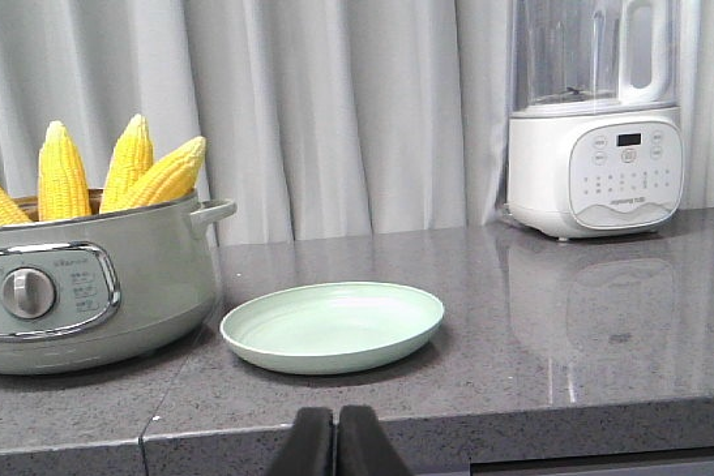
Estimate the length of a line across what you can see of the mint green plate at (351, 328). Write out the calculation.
True size ≈ 19.0 cm
Opposite edges: (219, 328), (437, 328)
Size in the image = 437 - 219 = 218 px
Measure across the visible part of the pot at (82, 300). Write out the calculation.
True size ≈ 12.2 cm
Opposite edges: (76, 220), (87, 367)
Size in the image = √((87 - 76)² + (367 - 220)²) = 147 px
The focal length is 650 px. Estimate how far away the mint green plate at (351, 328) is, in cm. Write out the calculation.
Depth = focal length · true size / size in the image = 650 · 19.0 / 218 = 56.7 cm
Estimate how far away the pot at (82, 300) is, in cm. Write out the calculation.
Depth = focal length · true size / size in the image = 650 · 12.2 / 147 = 53.9 cm
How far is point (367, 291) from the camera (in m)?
0.650
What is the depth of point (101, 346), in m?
0.530
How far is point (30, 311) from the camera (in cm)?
49.6
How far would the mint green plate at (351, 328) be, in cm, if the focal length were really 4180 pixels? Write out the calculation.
Depth = focal length · true size / size in the image = 4180 · 19.0 / 218 = 364.3 cm
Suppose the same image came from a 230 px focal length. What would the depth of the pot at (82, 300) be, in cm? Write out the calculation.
Depth = focal length · true size / size in the image = 230 · 12.2 / 147 = 19.1 cm
